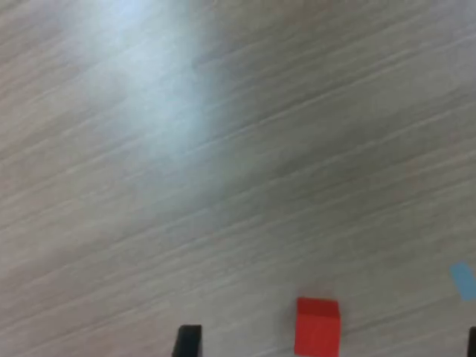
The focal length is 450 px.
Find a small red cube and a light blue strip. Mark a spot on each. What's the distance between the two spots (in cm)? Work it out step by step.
Small red cube: pixel (317, 321), depth ≈ 26.6 cm
Light blue strip: pixel (465, 282), depth ≈ 27.6 cm
Offset in the image plane ≈ 9.2 cm
Depth offset = 27.6 − 26.6 = 1.0 cm
Distance = √(offset in the image plane² + depth offset²) = √(9.2² + 1.0²) = 9.3 cm
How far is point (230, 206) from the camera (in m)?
0.289
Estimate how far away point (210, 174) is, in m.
0.288
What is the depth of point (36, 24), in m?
0.290
